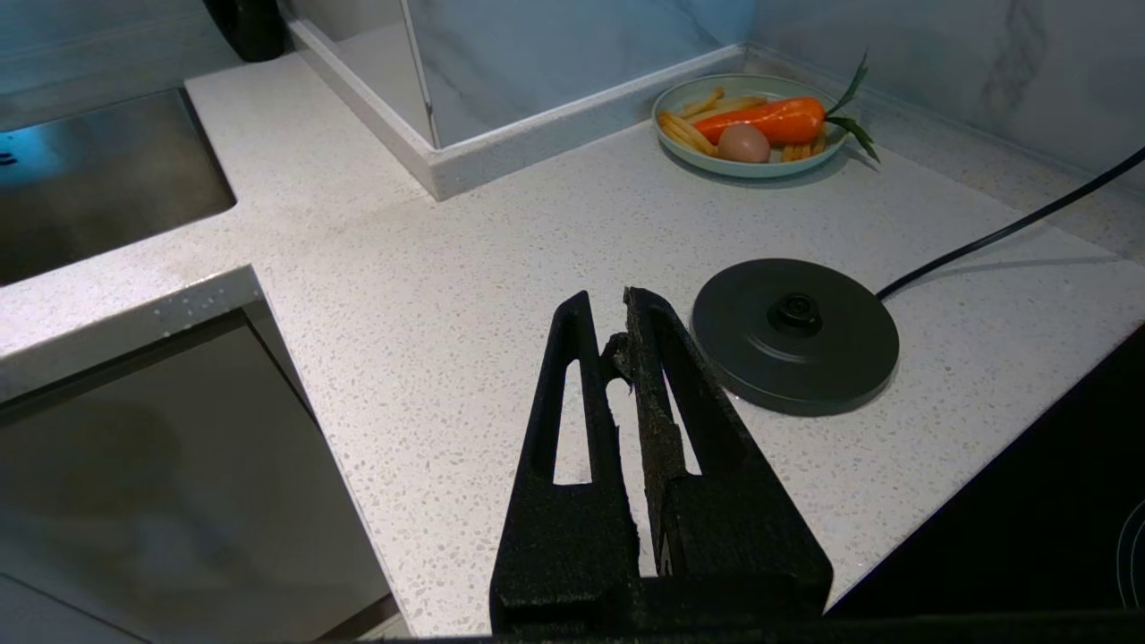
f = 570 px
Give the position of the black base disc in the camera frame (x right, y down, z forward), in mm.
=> (146, 6, 375)
